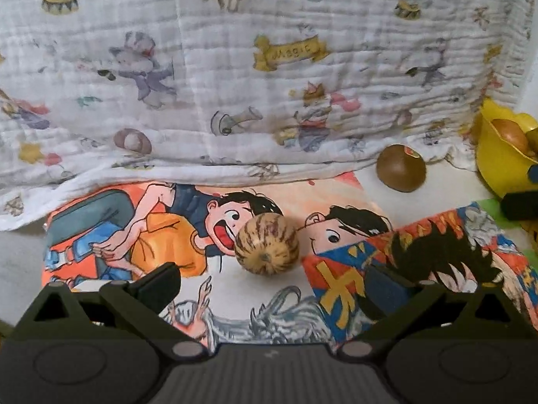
Out of the cartoon mat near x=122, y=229 and the printed cloth, which is closer in? Answer in a sentence.
Answer:
Comparing how far the cartoon mat and the printed cloth are from the camera, the nearer is the printed cloth.
Looking at the striped round fruit, how wide is it, in cm? Answer in a sentence.
Answer:
The span of the striped round fruit from edge to edge is 5.0 centimetres.
How far is the striped round fruit near x=267, y=245 located from the cartoon mat, in cm? Answer in a sentence.
Answer:
The estimated distance from the cartoon mat to the striped round fruit is 14.2 centimetres.
